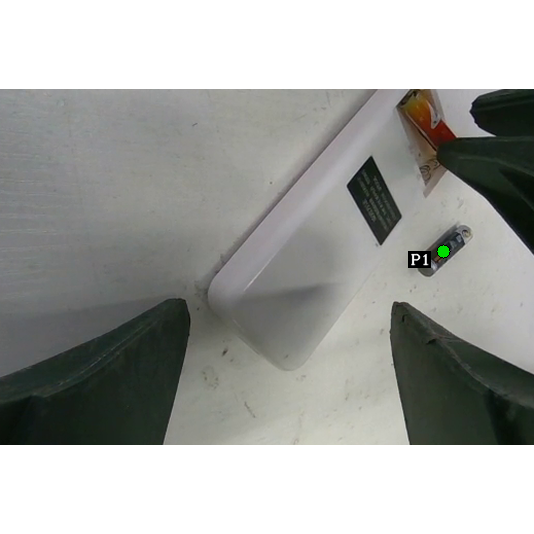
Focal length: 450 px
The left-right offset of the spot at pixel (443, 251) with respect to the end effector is 8.2 centimetres right.
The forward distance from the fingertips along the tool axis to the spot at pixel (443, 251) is 7.8 centimetres.
